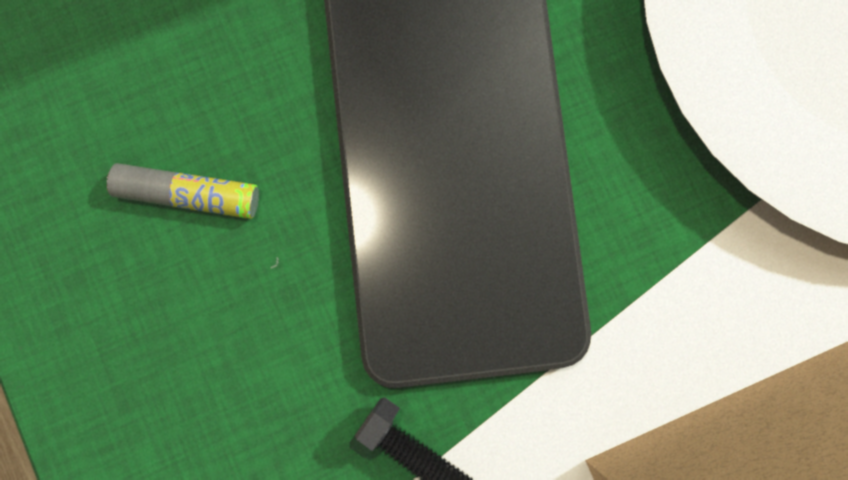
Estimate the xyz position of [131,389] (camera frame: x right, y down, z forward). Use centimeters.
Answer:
(-9.0, 4.6, 23.1)

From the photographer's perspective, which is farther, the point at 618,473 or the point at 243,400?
the point at 243,400

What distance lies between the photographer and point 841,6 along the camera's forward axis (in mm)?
242

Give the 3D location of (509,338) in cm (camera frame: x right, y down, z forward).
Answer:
(2.6, 3.0, 22.6)

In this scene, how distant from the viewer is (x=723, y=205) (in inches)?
9.42

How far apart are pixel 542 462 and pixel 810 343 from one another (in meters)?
0.092

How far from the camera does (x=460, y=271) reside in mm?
227

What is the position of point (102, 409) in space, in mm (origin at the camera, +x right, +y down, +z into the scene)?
(-98, 52, 230)

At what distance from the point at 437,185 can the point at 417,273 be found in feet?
0.091

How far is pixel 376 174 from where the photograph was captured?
0.230 m

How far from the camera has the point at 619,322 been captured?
235mm

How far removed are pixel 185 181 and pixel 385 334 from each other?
0.250 ft

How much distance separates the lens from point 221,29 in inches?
9.58

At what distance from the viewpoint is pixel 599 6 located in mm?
246

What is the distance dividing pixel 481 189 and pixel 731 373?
9.6cm

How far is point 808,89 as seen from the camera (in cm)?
23.9

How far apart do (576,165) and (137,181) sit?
0.136 m

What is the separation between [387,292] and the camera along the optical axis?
0.743ft

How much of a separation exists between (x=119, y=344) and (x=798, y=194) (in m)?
0.211
